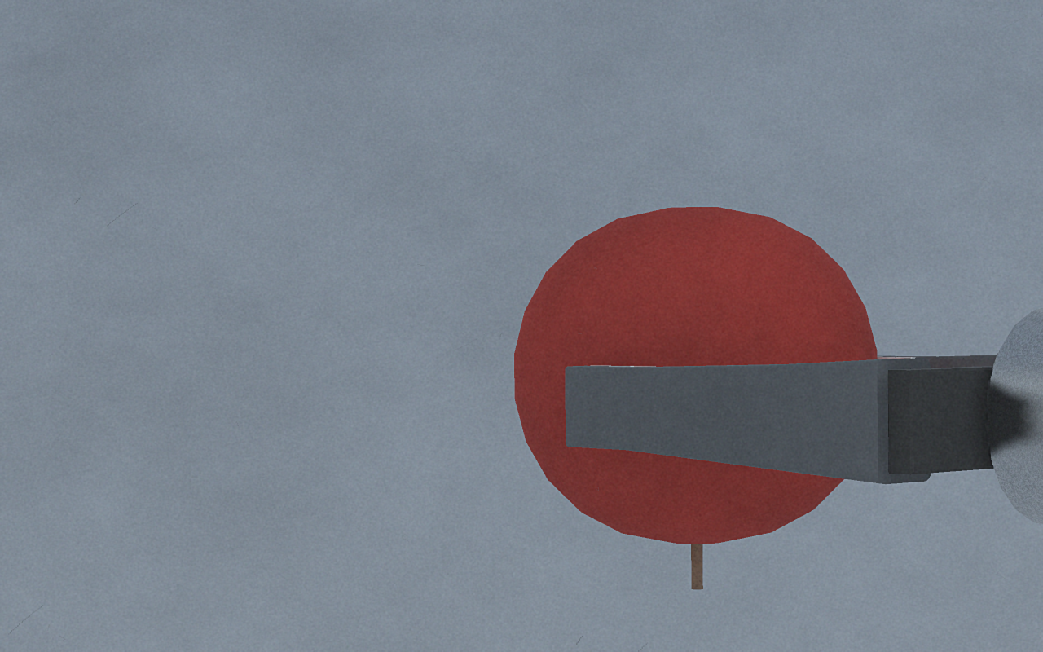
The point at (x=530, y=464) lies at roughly 41.9 in from the camera.
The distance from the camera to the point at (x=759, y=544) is 41.0 in.
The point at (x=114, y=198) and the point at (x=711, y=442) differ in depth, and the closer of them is the point at (x=711, y=442).
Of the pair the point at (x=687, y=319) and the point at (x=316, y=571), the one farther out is the point at (x=316, y=571).
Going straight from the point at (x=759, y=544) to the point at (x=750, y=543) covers 0.1 in.
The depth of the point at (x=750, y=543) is 41.0 in.
